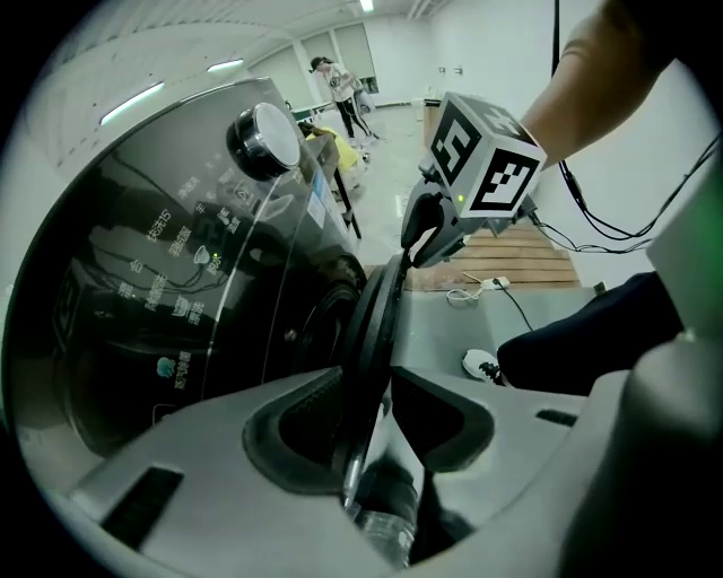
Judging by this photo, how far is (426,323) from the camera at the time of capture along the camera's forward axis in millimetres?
761

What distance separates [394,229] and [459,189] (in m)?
1.358

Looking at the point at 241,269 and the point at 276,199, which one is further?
the point at 276,199

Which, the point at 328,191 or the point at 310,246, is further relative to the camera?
the point at 328,191

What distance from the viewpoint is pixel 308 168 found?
0.590 ft

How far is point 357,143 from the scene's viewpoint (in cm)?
225.6

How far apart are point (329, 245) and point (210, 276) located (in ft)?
0.521

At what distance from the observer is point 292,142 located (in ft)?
0.394

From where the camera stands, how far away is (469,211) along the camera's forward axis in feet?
0.373

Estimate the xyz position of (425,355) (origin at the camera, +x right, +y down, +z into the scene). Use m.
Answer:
(0.267, 0.305, 0.700)

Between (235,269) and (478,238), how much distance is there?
135.4 centimetres

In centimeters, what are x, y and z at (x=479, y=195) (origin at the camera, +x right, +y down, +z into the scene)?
(8.2, -6.5, 10.1)

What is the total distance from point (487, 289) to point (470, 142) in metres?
0.886

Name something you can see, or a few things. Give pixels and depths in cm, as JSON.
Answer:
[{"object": "silver knob", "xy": [266, 140], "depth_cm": 9.0}]

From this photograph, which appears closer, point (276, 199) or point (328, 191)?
point (276, 199)

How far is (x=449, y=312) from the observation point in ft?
2.486

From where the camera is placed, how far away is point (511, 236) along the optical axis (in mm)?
1015

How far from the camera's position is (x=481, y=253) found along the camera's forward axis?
97.0 centimetres
